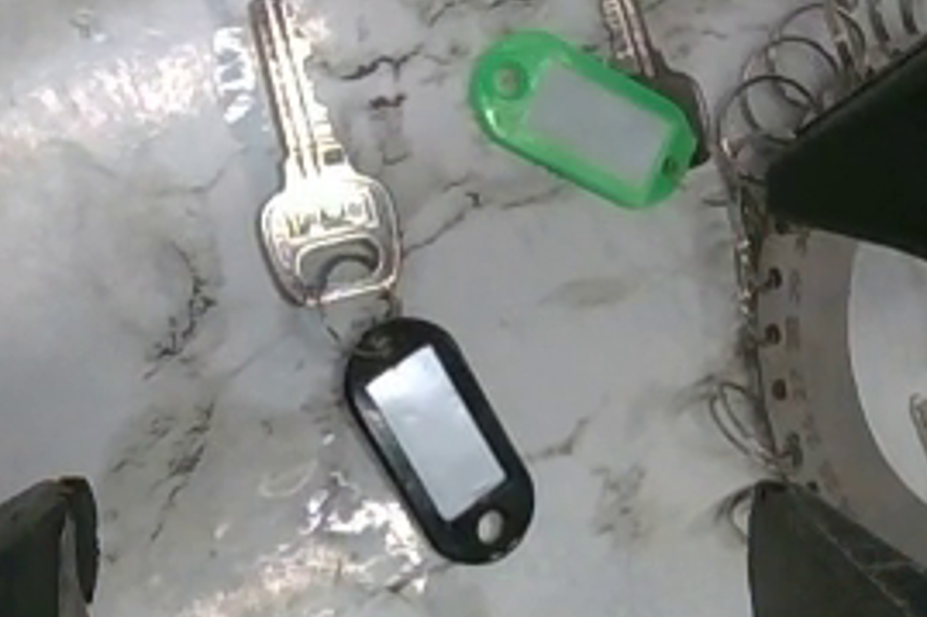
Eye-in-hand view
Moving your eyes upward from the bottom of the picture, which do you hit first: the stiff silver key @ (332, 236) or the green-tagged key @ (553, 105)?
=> The stiff silver key.
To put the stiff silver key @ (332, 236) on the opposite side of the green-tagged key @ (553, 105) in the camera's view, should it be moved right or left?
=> Right.
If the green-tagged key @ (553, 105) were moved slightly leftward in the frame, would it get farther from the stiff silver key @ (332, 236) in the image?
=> No.
